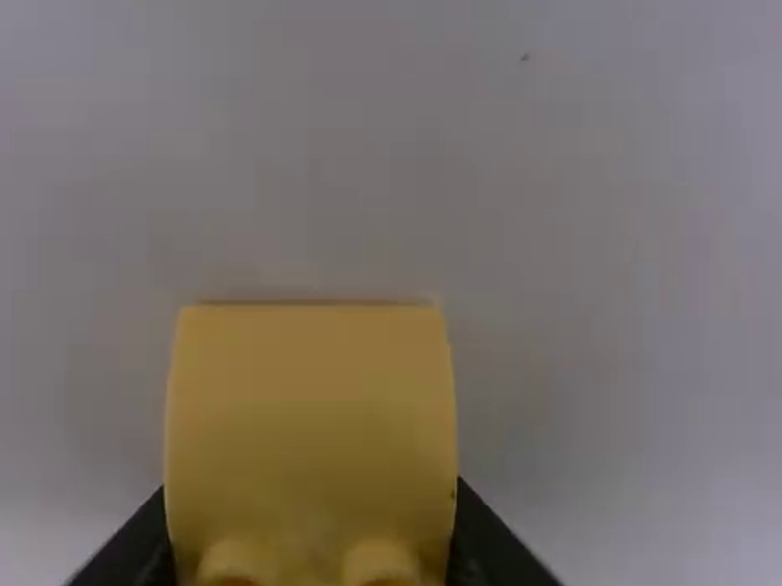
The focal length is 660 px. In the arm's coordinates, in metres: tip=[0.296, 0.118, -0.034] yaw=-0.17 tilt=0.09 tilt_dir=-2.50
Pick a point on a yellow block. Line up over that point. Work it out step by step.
Yellow block: at (309, 425)
Where the gripper would land: (315, 512)
Offset right in the image ≈ 0.001 m
Offset up in the image ≈ 0.026 m
Image right, in the arm's axes = (cos(yaw), sin(yaw)) = (cos(-0.17), sin(-0.17)) = (0.986, -0.169)
Image up, in the arm's axes = (-sin(yaw), cos(yaw)) = (0.169, 0.986)
Move = offset right × image right + offset up × image up = 0.001 × (0.986, -0.169) + 0.026 × (0.169, 0.986) = (0.005, 0.025) m
New position = tip + move = (0.296, 0.118) + (0.005, 0.025) = (0.301, 0.143) m
Length of the move = √(0.005² + 0.025²) = 0.025 m
Lined up to begin with (within 0.02 m)? 0.025 ≥ 0.02, so no
